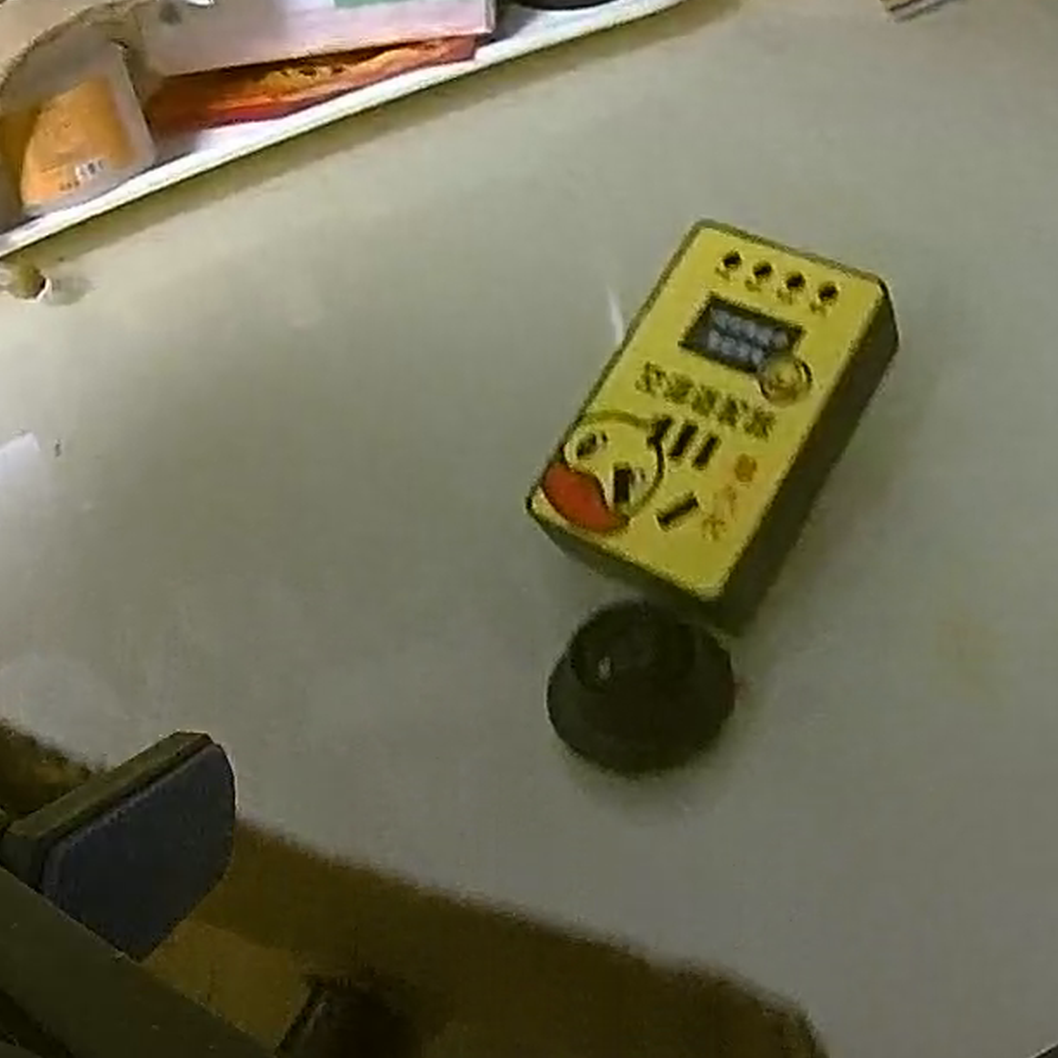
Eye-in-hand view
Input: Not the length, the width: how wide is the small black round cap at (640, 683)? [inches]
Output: 1.5 inches
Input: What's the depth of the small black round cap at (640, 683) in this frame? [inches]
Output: 10.8 inches
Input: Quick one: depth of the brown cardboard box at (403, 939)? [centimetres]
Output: 20.8 centimetres
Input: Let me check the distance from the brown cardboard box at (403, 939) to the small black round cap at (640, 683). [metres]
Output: 0.084 metres
